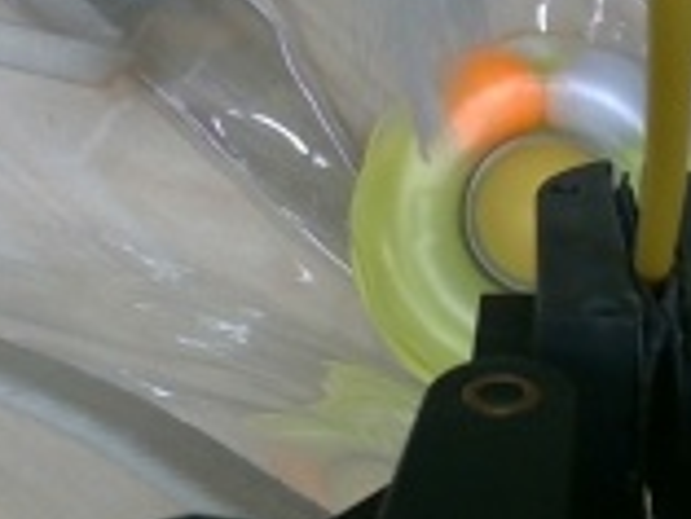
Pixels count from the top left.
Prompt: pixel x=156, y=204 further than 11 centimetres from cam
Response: Yes

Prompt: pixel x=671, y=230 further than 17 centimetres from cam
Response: No

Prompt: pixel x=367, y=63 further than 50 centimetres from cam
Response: No

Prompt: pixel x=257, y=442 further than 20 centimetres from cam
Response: Yes

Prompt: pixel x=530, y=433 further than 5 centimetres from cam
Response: Yes

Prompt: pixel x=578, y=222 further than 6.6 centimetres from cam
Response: Yes

